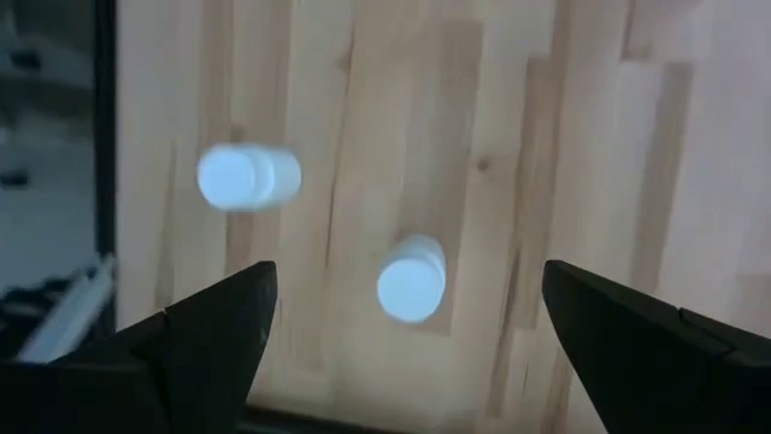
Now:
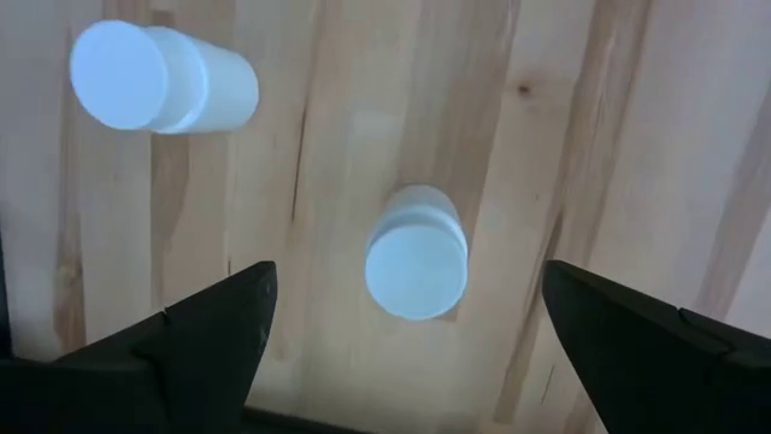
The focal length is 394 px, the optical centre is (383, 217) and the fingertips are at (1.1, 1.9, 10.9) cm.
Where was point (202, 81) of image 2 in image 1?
[271, 174]
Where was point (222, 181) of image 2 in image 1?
[276, 240]
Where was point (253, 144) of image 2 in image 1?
[297, 213]
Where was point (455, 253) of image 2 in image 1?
[436, 280]
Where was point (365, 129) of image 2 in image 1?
[375, 198]
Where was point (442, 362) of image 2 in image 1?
[442, 368]
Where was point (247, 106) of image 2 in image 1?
[294, 187]
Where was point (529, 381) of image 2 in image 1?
[510, 380]
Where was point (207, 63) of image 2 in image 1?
[274, 163]
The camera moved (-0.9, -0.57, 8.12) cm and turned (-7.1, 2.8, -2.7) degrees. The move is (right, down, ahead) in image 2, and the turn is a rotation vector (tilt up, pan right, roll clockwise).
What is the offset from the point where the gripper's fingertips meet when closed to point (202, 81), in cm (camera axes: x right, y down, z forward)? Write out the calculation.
Match in image 1: (271, 174)
Lens distortion: small
With the camera's turn undone = (271, 174) rotated by (7.1, -2.8, 2.7) degrees = (250, 117)
Disparity in x = 250 - 202 = 48 px
Pixels from centre = 250 - 383 = -133 px
Depth = (focal length · move right - pixels from centre · move ahead) / disparity = (394 · (-0.9) - (-133) · 8.12) / 48 = (-354.6 - (-1079.96)) / 48 = 725.36 / 48 = 15.1 cm
Right of the camera = (x - centre x) · depth / focal length = (202 - 383) · 15.1 / 394 = -6.9 cm
Down from the camera = (y - centre y) · depth / focal length = (81 - 217) · 15.1 / 394 = -5.2 cm
Offset = (right, down, depth) - fingertips = (-6.9, -5.2, 15.1) - (1.1, 1.9, 10.9) = (-8.0, -7.1, 4.2) cm
Is that point where the fingertips would close? no
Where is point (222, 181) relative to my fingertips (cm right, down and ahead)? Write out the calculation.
Match in image 1: (276, 240)
Lens distortion: small
With the camera's turn undone = (276, 240) rotated by (7.1, -2.8, 2.7) degrees = (255, 185)
Disparity in x = 255 - 222 = 33 px
Pixels from centre = 255 - 383 = -128 px
Depth = (focal length · move right - pixels from centre · move ahead) / disparity = (394 · (-0.9) - (-128) · 8.12) / 33 = (-354.6 - (-1039.36)) / 33 = 684.76 / 33 = 20.8 cm
Right of the camera = (x - centre x) · depth / focal length = (222 - 383) · 20.8 / 394 = -8.5 cm
Down from the camera = (y - centre y) · depth / focal length = (181 - 217) · 20.8 / 394 = -1.9 cm
Offset = (right, down, depth) - fingertips = (-8.5, -1.9, 20.8) - (1.1, 1.9, 10.9) = (-9.6, -3.8, 9.9) cm
Is that point where the fingertips would close? no
